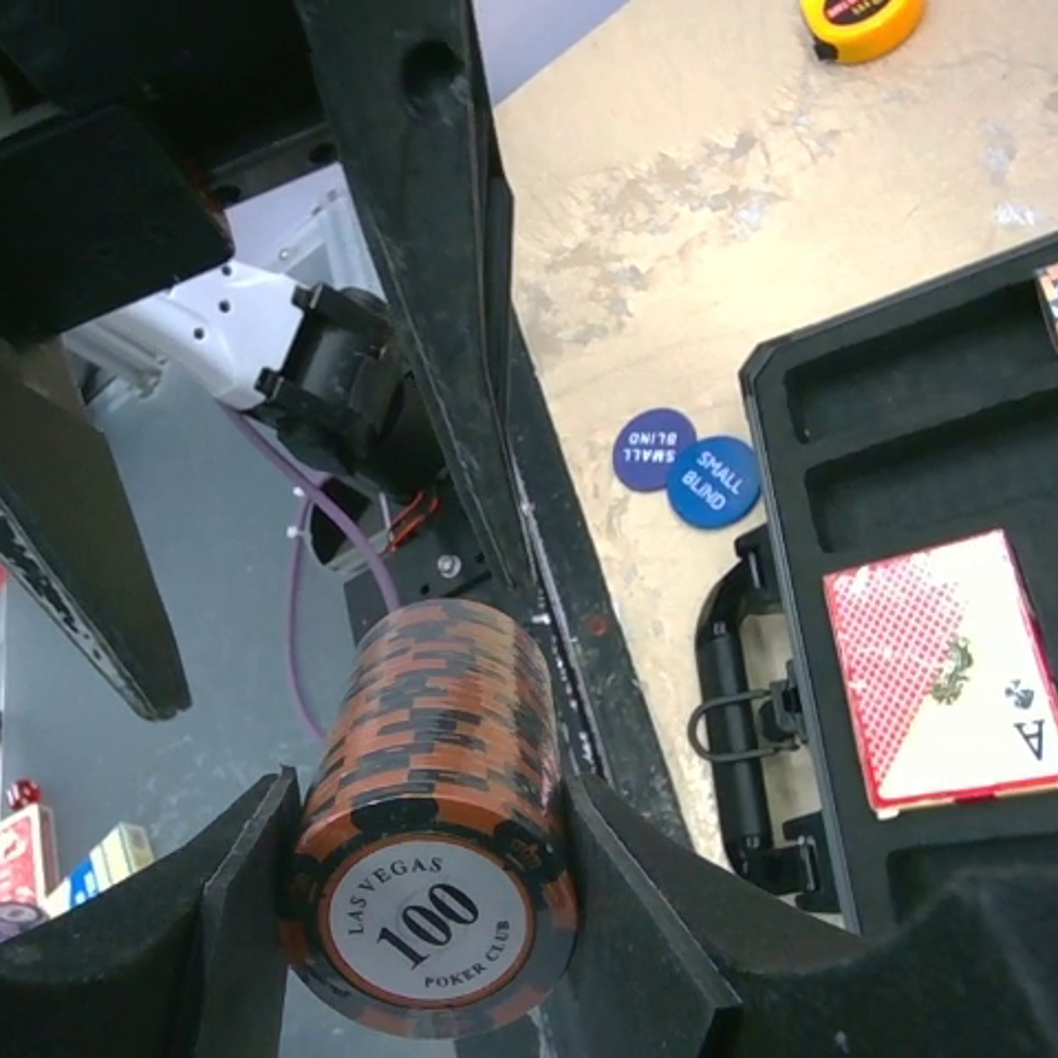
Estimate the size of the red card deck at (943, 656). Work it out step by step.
True size ≈ 8.9 cm
Edges: (917, 552), (978, 798)
Size in pixels = sqrt((978 - 917)^2 + (798 - 552)^2) = 253 px
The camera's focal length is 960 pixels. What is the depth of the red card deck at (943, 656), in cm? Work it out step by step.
Distance = focal length * true size / size in pixels = 960 * 8.9 / 253 = 33.8 cm
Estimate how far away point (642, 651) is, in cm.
48.0
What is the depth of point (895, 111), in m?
0.50
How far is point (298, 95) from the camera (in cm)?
15.2
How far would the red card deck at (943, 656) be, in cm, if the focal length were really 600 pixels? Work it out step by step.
Distance = focal length * true size / size in pixels = 600 * 8.9 / 253 = 21.1 cm
